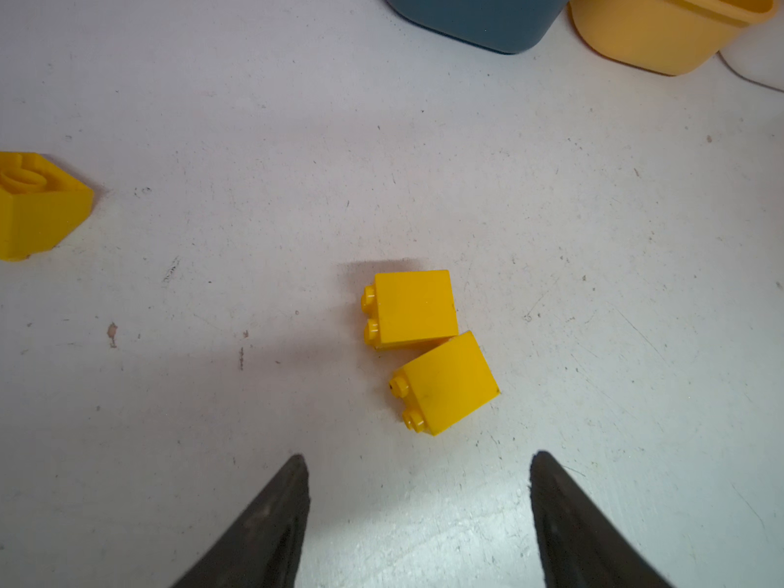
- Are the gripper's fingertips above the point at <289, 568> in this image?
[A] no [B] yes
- B
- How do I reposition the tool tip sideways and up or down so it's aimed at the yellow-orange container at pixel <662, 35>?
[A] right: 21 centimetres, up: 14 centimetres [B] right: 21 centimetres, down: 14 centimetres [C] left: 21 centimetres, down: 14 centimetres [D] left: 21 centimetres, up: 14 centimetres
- A
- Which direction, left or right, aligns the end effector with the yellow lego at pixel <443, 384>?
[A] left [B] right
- B
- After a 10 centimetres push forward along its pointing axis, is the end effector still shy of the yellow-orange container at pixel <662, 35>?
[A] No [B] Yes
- B
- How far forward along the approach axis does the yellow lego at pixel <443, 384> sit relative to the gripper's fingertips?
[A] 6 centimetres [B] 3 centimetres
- A
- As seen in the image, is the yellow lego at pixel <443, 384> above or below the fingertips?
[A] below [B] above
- B
